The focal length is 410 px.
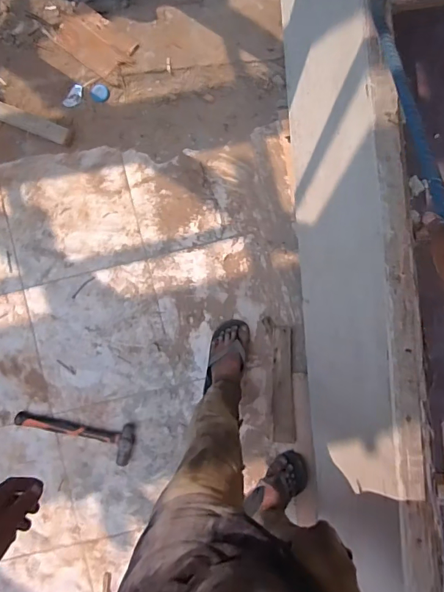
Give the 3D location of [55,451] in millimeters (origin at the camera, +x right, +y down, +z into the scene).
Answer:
(-506, 455, 1329)

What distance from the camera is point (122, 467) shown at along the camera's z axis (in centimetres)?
135.1

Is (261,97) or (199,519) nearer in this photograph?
(199,519)

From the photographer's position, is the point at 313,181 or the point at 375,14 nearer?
the point at 375,14

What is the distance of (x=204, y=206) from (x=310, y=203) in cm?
34.2

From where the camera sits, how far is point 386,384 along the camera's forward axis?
2.635 feet

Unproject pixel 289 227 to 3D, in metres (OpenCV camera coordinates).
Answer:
(0.204, -0.217, 1.210)

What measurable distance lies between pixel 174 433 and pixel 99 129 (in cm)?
96.3

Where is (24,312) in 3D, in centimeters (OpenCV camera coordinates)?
(-61.6, 4.0, 128.8)

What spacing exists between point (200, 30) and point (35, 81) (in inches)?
21.28

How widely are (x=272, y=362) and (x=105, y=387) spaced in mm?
518

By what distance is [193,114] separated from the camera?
115.5 centimetres

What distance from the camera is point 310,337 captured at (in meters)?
1.178

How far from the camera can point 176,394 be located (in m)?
1.308

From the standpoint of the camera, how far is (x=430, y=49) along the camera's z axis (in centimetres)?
93.4

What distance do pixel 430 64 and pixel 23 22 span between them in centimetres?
120.0

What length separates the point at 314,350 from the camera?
1.165 meters

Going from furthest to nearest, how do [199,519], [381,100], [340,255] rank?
[340,255] > [381,100] > [199,519]

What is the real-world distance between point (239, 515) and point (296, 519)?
31.78 inches

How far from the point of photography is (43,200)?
4.040 feet

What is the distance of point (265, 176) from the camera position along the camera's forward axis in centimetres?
117.8

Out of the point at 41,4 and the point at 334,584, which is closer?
the point at 334,584

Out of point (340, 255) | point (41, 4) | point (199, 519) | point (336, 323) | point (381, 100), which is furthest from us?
point (41, 4)
